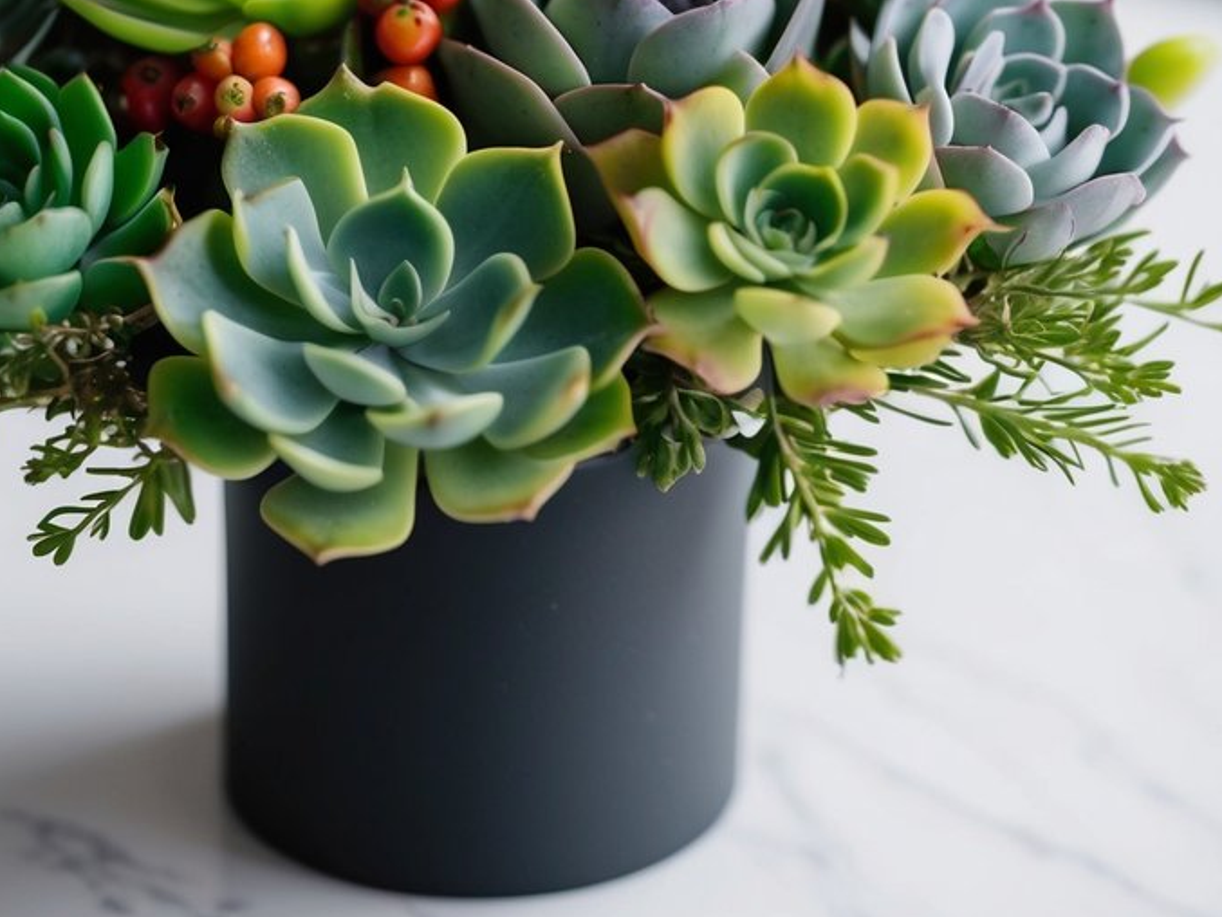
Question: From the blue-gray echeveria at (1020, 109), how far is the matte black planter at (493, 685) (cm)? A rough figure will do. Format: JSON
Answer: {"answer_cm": 18}

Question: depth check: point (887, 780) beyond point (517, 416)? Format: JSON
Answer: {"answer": true}

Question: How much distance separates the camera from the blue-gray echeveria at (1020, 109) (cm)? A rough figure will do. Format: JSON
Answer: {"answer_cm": 76}

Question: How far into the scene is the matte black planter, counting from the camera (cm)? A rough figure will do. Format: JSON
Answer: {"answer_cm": 78}

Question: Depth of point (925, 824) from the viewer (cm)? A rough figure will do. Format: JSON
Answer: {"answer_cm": 84}

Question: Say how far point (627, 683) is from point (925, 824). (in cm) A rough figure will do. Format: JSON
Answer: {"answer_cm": 10}

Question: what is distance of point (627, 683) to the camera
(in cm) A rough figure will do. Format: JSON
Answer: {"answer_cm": 79}

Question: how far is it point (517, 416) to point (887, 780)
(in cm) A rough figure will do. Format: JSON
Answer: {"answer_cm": 23}

